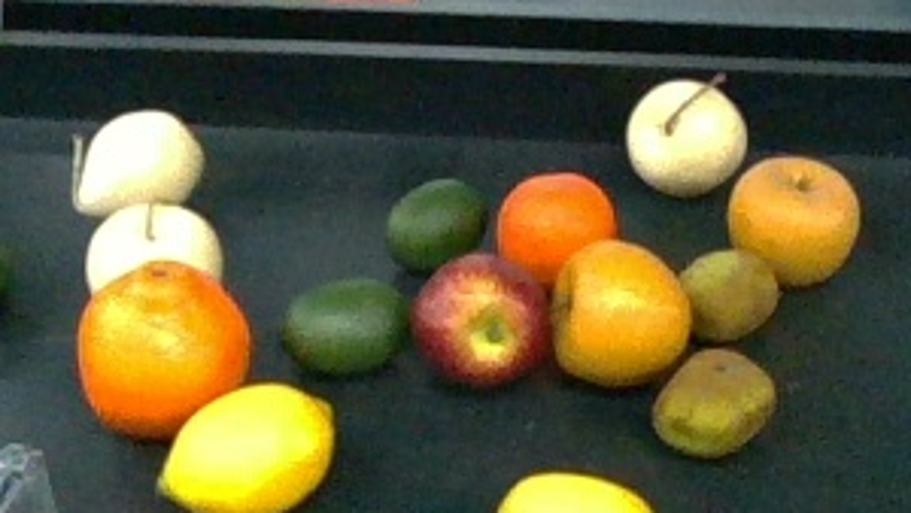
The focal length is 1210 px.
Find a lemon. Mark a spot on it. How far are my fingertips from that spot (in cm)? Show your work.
Where the fingertips would meet: at (529, 495), depth ≈ 10.0 cm
Lemon: at (247, 459), depth ≈ 61.1 cm
Forward = object depth − fingertip depth = 61.1 − 10.0 = 51.1 cm
Right of the fingertips ≈ -10.2 cm
Down from the fingertips ≈ 9.7 cm
Distance = √(forward² + right² + down²) = √(51.1² + (-10.2)² + 9.7²) = 53.0 cm
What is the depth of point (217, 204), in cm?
92.3
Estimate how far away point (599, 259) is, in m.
0.725
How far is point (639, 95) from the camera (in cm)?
98.5
